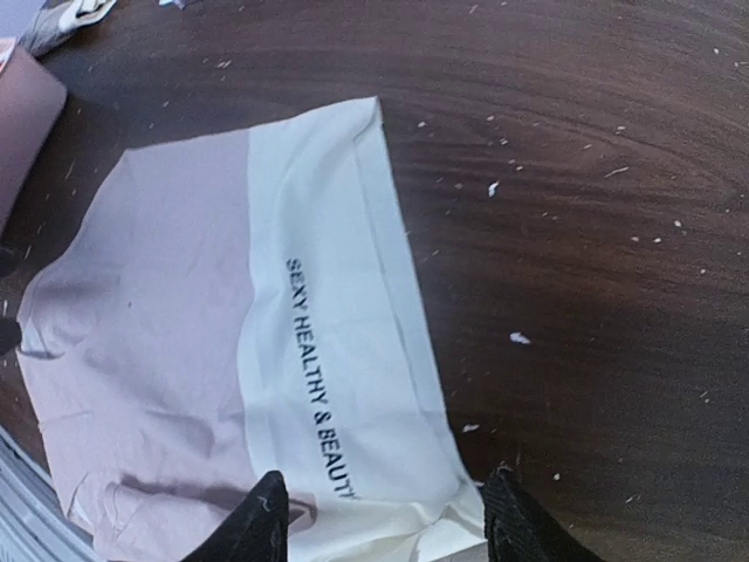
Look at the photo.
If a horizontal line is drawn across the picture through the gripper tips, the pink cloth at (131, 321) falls above it.
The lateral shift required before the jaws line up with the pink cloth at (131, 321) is 6in to the left.
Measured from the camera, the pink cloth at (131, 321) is 8in away.
